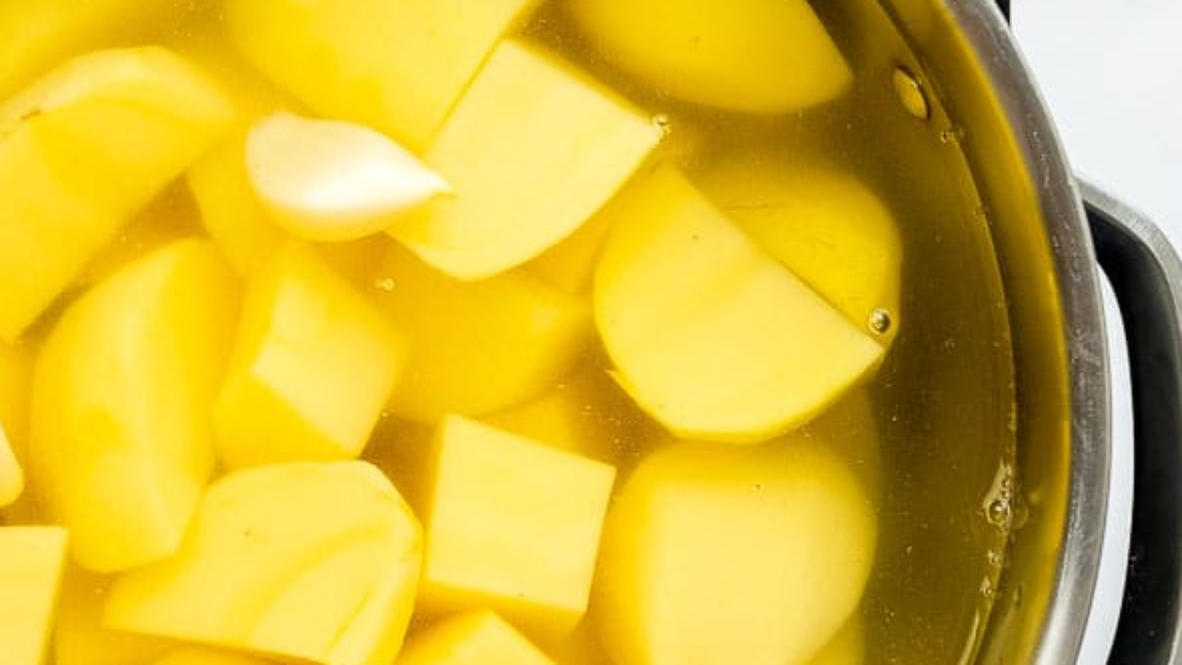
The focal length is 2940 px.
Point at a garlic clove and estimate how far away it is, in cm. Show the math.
Position in the image: (335, 177)
Edges: (247, 159), (439, 195)
Span in pixels = sqrt((439 - 247)^2 + (195 - 159)^2) = 195 px
Physical span: about 3.4 cm
Depth = focal length * physical span / span in pixels = 2940 * 3.4 / 195 = 51.3 cm
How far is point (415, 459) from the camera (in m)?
0.531
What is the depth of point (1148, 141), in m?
0.611
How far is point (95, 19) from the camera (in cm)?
53.0
